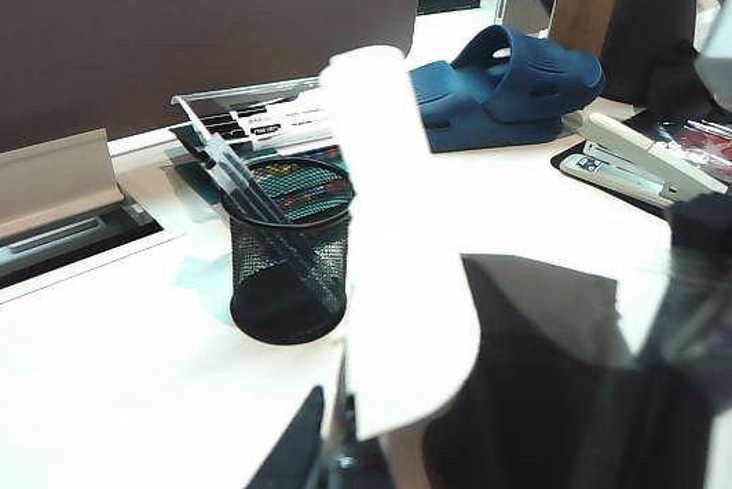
Query: Is the pen holder at (289, 265) on the left or right of the gripper as seen in the photo? Tell me briefly.
Result: Confirmed: left.
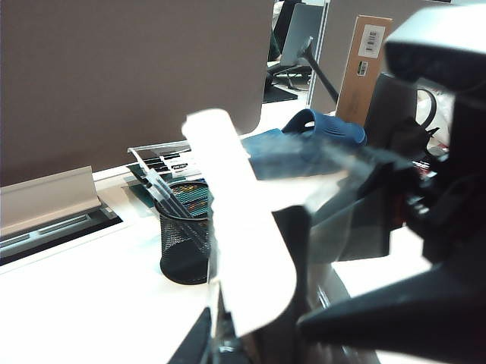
Query: Is the pen holder at (183, 234) on the left or right of the gripper as seen in the photo? Tell me briefly.
Result: Confirmed: left.
